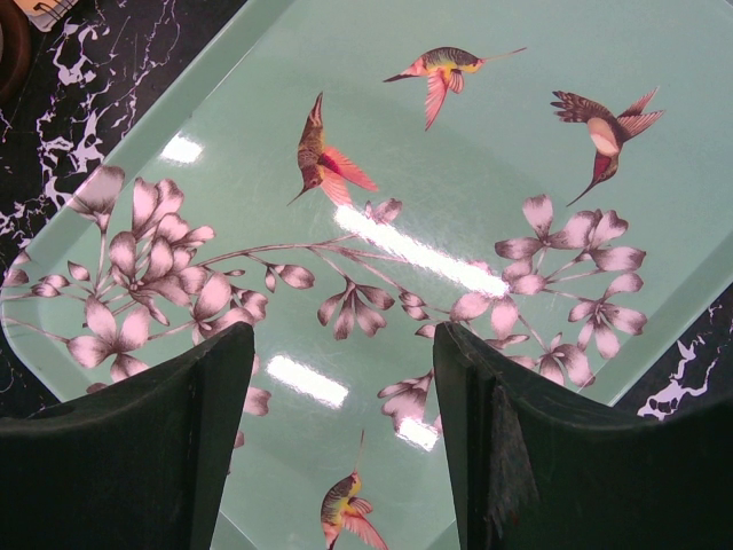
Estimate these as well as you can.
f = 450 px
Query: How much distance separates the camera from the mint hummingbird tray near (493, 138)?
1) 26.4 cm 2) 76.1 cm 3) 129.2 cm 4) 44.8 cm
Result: 1
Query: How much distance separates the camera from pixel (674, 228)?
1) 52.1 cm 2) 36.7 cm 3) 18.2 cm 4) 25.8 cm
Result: 4
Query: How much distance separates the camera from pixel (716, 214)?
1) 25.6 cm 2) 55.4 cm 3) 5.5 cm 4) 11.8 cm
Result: 1
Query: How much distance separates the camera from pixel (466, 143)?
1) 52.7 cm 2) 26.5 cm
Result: 2
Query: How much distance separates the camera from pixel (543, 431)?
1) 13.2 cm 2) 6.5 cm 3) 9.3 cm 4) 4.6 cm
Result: 2
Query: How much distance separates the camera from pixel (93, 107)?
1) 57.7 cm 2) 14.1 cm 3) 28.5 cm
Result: 3
